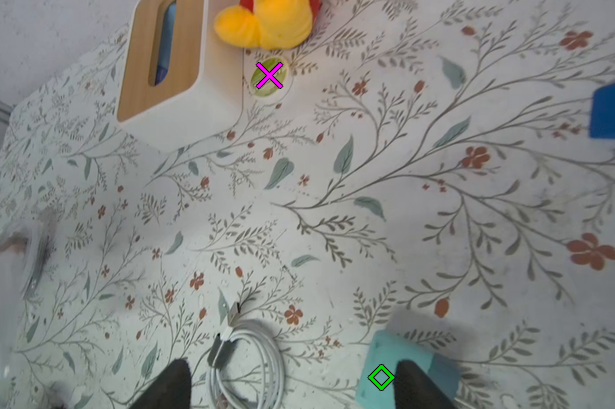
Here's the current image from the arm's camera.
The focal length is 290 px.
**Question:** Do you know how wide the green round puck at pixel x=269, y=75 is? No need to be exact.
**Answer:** 42 millimetres.

